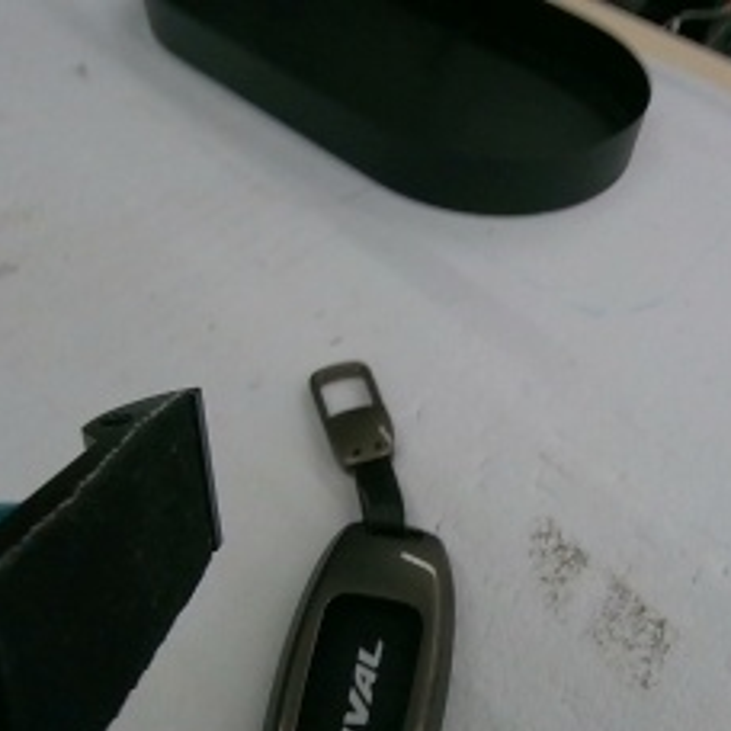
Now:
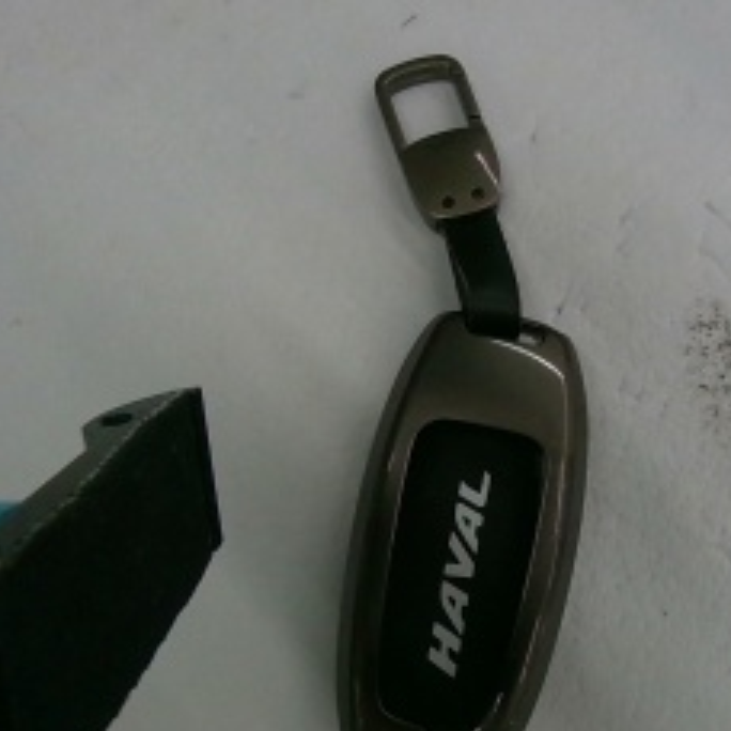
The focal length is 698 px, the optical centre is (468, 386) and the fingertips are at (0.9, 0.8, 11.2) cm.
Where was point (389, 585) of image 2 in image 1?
out of view
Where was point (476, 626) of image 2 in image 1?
out of view
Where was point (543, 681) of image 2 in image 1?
out of view
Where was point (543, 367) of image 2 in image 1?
[422, 557]
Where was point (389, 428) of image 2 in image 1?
[305, 604]
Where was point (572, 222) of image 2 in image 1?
[446, 467]
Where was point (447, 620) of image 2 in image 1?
out of view
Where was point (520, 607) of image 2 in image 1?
out of view
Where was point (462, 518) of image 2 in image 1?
[359, 676]
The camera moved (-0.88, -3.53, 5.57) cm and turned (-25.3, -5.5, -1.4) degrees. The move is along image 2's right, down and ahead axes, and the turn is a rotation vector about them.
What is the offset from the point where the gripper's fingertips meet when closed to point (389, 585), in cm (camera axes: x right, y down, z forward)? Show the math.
In image 1: out of view, so can't triangulate
Estimated depth ≈ 12.7 cm
Right of the camera = (x - centre x) · depth / focal length = (389 - 468) · 12.7 / 698 = -1.4 cm
Down from the camera = (y - centre y) · depth / focal length = (585 - 386) · 12.7 / 698 = 3.6 cm
From the fingertips = (right, down, depth) - fingertips = (-1.4, 3.6, 12.7) - (0.9, 0.8, 11.2) = (-2.3, 2.8, 1.5) cm
Between the fingers? no
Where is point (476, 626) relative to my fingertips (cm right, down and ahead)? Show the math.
In image 1: out of view, so can't triangulate
Estimated depth ≈ 12.7 cm
Right of the camera = (x - centre x) · depth / focal length = (476 - 468) · 12.7 / 698 = 0.1 cm
Down from the camera = (y - centre y) · depth / focal length = (626 - 386) · 12.7 / 698 = 4.4 cm
From the fingertips = (right, down, depth) - fingertips = (0.1, 4.4, 12.7) - (0.9, 0.8, 11.2) = (-0.8, 3.6, 1.5) cm
Between the fingers? no
